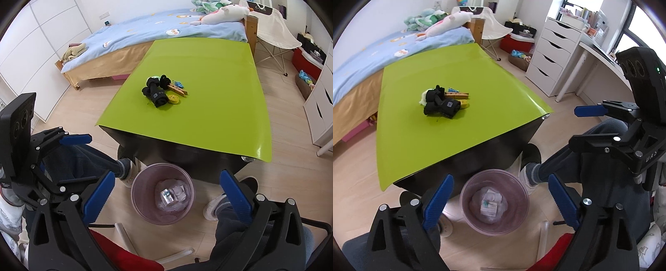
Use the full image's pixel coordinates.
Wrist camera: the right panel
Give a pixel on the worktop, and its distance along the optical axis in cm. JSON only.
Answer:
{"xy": [462, 87], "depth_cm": 31.3}

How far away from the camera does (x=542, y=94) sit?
1.068 meters

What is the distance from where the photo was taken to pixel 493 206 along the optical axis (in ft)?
1.553

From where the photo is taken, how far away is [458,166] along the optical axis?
264 mm

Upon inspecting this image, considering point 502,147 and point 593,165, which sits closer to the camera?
point 593,165

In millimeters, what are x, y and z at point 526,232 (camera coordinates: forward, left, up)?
(475, -119, -419)

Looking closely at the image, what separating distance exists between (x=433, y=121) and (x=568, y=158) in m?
0.340

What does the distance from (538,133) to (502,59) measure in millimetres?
1117

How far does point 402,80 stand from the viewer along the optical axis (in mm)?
297

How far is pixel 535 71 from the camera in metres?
1.041

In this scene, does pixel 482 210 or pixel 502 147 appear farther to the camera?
pixel 482 210

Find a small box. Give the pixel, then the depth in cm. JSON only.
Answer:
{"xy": [488, 209], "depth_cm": 46.3}

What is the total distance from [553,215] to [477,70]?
73.1 centimetres

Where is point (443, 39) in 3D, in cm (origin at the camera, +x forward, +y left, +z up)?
(46.1, 29.9, 53.1)

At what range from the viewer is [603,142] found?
8.8 cm

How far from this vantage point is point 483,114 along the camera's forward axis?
27.5 centimetres

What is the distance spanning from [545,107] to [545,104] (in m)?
0.021

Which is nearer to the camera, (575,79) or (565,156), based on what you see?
(565,156)

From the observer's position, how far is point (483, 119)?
0.268m
